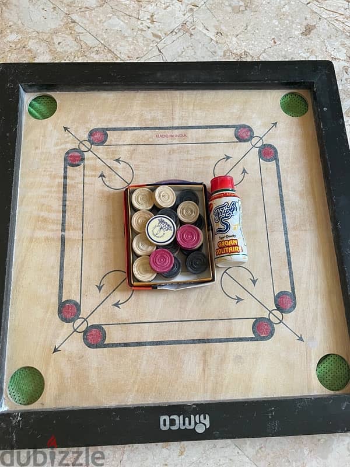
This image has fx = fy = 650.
(1) What's the distance between the white plastic bottle near [226, 223] and the carrom striker near [160, 230], in centimeters? A rough figure will do.
Solution: ~9 cm
(2) Is the carrom striker near [160, 230]'s width under 2 cm? (yes/no)
Solution: no
(3) Camera distance of the white plastic bottle near [226, 223], in centimeters? A rough figure will do.
Solution: ~89 cm
(4) how big is the white plastic bottle near [226, 223] lengthwise
Give it in centimeters. A rough figure will do.
Solution: ~12 cm
(5) Is the cardboard box of carrom coins near [168, 236]'s width under 5 cm? (yes/no)
Solution: no
(6) Not the length, the width: how wide is the white plastic bottle near [226, 223], in centimeters? A rough figure will do.
Solution: ~4 cm
